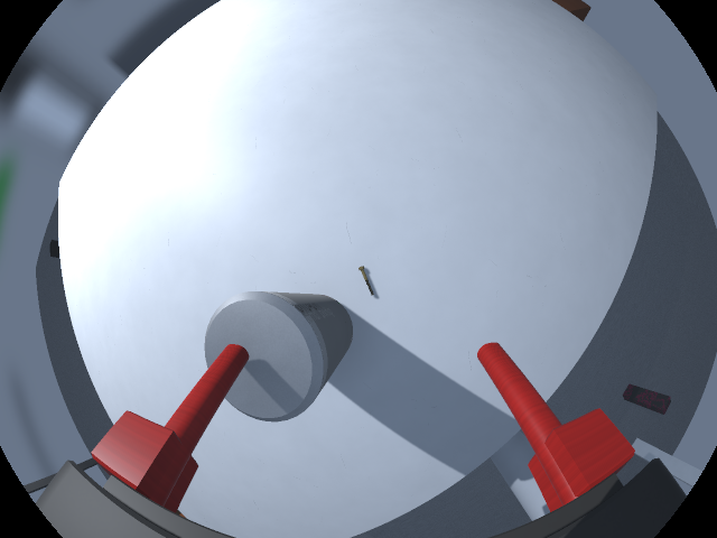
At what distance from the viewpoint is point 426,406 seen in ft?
0.672

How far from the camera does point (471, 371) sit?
204 millimetres

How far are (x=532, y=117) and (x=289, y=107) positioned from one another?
0.314 m

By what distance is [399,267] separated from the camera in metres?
0.222

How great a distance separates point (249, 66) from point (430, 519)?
82.37 inches

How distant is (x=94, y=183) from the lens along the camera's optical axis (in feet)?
0.990

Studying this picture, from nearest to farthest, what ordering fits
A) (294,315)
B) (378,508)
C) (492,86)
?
(294,315) → (378,508) → (492,86)

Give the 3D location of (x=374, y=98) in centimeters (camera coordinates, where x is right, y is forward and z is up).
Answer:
(1.9, 24.6, 20.2)

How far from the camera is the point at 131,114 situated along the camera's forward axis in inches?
12.27

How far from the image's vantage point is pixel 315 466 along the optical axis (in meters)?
0.206

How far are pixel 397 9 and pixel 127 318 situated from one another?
68.3 cm

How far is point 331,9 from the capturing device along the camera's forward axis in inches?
11.19

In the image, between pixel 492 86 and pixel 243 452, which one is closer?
pixel 243 452

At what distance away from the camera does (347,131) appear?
0.796 feet

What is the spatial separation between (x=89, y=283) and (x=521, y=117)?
0.753 m

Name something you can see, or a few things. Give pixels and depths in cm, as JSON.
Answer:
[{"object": "can", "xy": [280, 349], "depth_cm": 10.1}, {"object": "bolt", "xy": [365, 278], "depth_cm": 22.0}]

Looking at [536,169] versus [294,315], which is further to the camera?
[536,169]

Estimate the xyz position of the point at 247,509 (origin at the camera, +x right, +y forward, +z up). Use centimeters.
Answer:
(-15.4, 20.3, -33.3)
